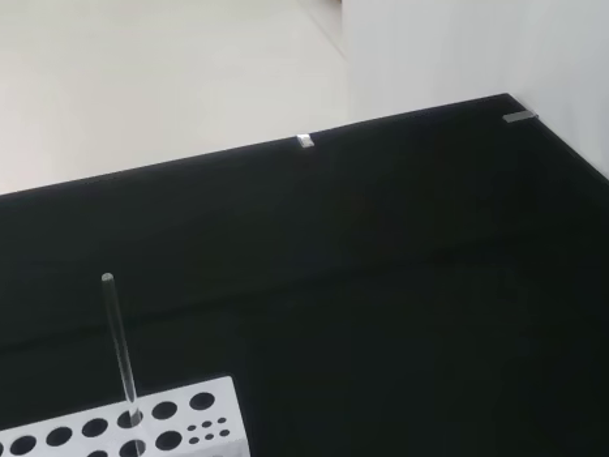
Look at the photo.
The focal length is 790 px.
Q: How far is the surface at x=313, y=145 located from the surface at x=451, y=453, in feet?
A: approximately 2 feet
Q: From this vantage point, how far off is the surface at x=73, y=167, in feet?
A: approximately 8 feet
Q: How far is the surface at x=73, y=167 located from the surface at x=317, y=65, in feet?
A: approximately 3 feet
